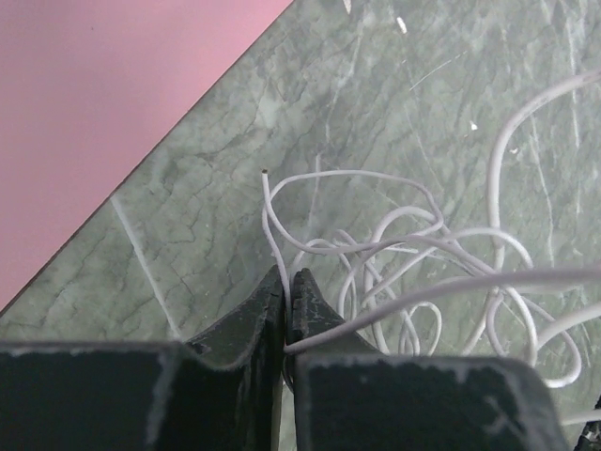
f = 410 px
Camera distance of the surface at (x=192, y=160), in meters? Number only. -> 0.156
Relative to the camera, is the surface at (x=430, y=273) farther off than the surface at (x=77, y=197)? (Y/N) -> Y
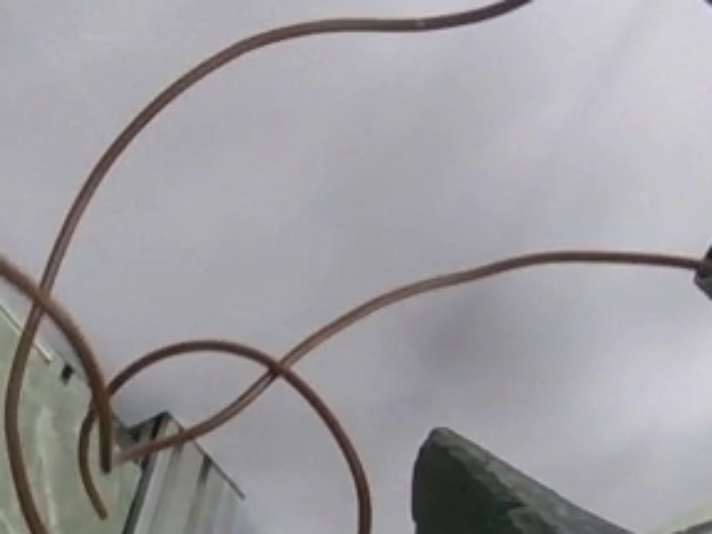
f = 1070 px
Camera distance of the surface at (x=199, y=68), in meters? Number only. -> 0.627
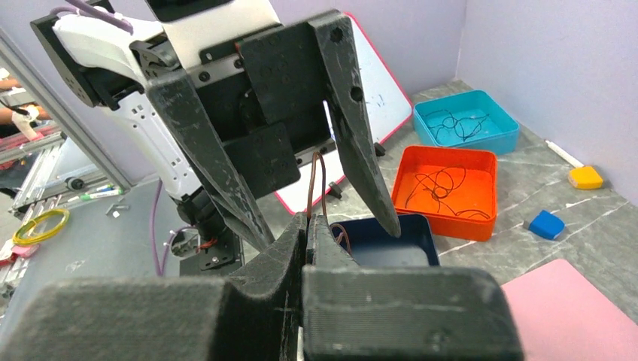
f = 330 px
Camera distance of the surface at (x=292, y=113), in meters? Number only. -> 0.200
